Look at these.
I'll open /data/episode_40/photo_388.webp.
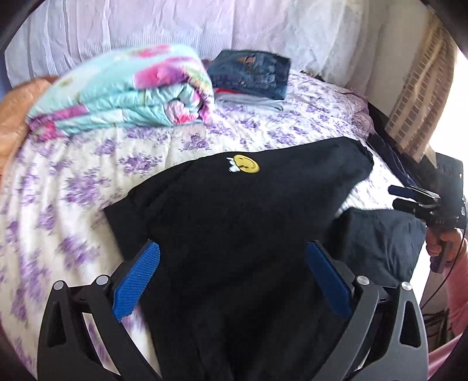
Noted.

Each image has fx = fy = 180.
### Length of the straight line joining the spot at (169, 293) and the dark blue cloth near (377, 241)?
352 mm

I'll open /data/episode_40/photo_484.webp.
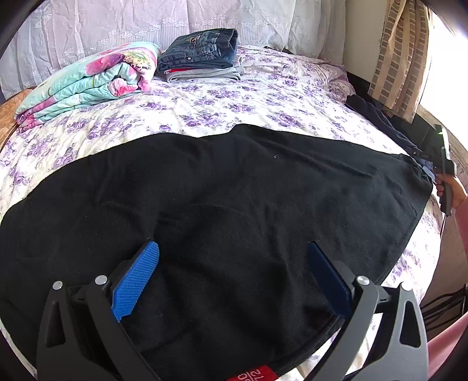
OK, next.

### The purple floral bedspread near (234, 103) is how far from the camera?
341 mm

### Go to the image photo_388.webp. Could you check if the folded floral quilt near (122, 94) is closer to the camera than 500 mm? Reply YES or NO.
YES

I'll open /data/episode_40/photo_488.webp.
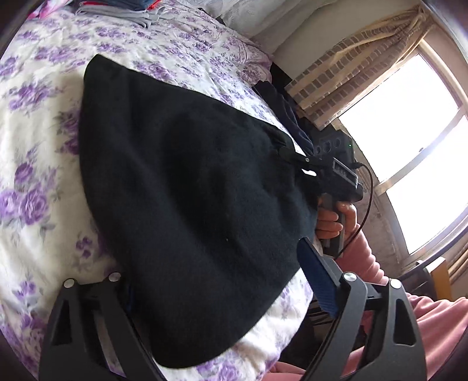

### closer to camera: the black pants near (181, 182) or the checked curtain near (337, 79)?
The black pants

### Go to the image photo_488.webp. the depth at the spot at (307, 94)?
724 mm

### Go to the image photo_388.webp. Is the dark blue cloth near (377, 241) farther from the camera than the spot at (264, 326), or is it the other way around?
The dark blue cloth near (377, 241)

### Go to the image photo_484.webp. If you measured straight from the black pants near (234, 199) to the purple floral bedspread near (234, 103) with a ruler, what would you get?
273 mm

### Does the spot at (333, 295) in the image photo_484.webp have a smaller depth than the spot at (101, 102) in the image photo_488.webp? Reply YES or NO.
YES

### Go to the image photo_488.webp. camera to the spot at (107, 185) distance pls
80 mm

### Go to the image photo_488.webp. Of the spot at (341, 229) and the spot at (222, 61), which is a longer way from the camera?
The spot at (222, 61)

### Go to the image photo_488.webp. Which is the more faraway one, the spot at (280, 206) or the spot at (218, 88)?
The spot at (218, 88)

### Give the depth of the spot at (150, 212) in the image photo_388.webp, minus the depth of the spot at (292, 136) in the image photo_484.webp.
-51 mm

